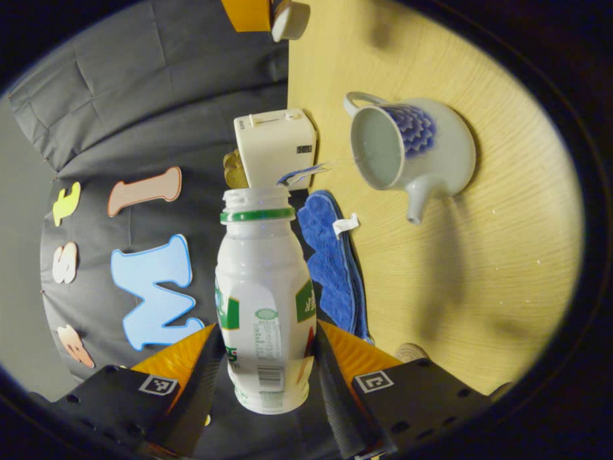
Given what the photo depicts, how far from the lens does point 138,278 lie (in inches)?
18.39

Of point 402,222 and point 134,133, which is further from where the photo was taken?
point 134,133

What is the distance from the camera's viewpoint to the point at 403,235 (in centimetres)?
24.5

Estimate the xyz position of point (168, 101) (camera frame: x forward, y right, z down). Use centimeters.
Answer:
(43.3, -39.1, -46.1)

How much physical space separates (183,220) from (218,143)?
0.322 metres

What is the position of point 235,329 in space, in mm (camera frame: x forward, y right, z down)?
(91, -33, 57)

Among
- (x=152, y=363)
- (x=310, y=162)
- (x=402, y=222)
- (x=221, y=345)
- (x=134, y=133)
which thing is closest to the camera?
(x=152, y=363)

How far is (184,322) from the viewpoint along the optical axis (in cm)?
46.1

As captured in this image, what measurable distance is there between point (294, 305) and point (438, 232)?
0.168m

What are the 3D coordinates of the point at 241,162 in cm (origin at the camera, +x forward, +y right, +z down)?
(44.0, -14.0, -17.5)

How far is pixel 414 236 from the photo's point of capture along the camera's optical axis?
0.728ft

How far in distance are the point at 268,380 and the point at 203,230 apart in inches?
20.74

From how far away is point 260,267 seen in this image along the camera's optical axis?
0.091m

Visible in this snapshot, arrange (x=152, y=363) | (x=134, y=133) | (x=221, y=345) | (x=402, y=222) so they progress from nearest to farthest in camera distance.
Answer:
(x=152, y=363)
(x=221, y=345)
(x=402, y=222)
(x=134, y=133)

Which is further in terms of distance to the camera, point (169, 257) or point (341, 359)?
point (169, 257)

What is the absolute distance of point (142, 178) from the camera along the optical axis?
550 millimetres

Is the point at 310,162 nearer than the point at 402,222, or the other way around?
the point at 402,222

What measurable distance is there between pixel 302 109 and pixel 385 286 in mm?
463

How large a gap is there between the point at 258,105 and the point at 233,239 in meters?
0.695

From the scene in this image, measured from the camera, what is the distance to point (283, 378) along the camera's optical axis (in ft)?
0.309

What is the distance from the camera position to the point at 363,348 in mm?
96

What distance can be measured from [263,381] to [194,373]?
0.049 meters

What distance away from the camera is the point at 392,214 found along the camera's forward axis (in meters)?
0.258
